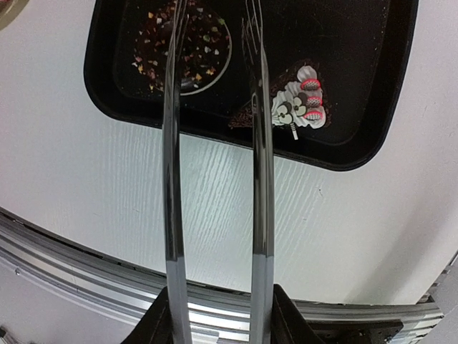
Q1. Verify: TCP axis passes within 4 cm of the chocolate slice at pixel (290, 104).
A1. No.

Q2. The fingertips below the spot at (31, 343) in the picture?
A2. No.

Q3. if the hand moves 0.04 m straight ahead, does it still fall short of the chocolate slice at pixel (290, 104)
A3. Yes.

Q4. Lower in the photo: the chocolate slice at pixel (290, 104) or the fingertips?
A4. The fingertips.

